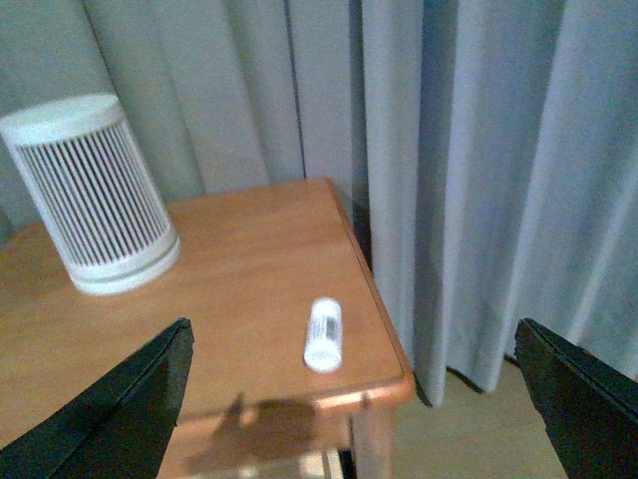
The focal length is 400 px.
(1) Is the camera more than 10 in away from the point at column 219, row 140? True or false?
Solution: true
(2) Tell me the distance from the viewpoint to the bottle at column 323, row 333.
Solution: approximately 32.3 cm
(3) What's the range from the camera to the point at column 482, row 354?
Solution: approximately 80.5 cm
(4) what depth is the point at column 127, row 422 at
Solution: approximately 7.3 cm
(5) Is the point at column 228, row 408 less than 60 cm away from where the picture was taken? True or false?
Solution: true
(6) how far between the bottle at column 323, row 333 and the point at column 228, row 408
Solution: approximately 9.4 cm
